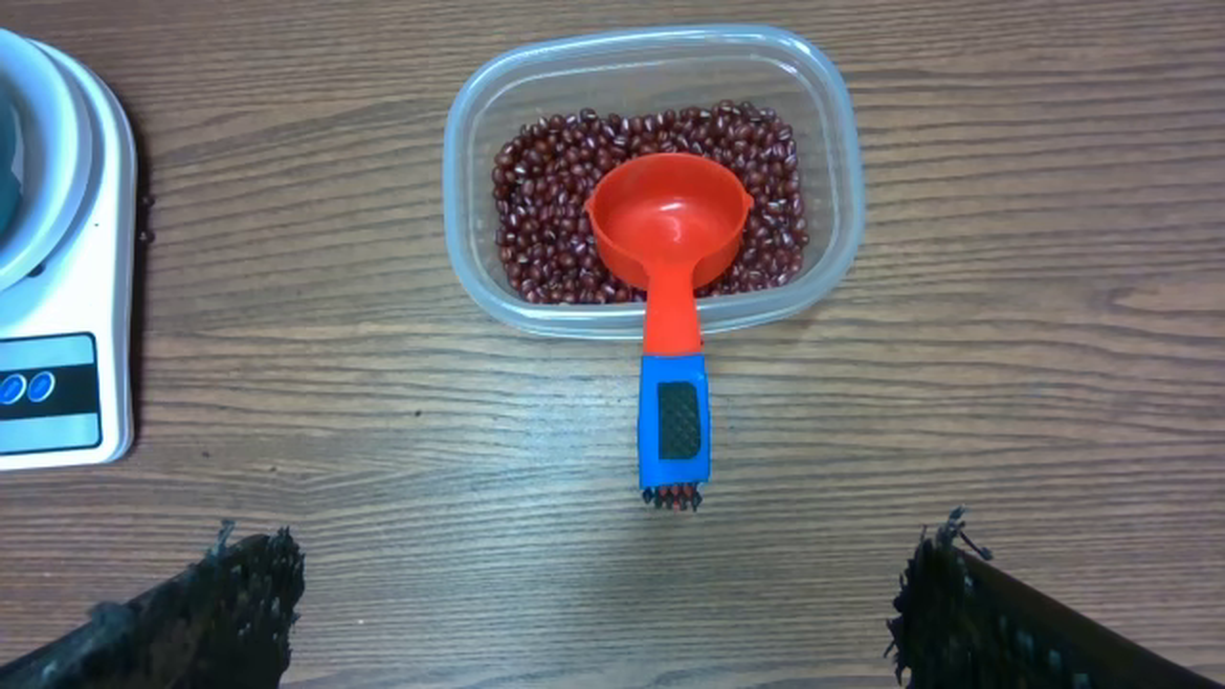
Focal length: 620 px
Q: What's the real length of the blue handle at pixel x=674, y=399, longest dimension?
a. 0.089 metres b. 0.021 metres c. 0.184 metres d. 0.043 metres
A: d
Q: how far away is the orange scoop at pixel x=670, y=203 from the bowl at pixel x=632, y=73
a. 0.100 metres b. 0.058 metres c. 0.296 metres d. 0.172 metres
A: b
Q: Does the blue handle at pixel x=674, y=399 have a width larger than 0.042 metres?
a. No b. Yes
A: a
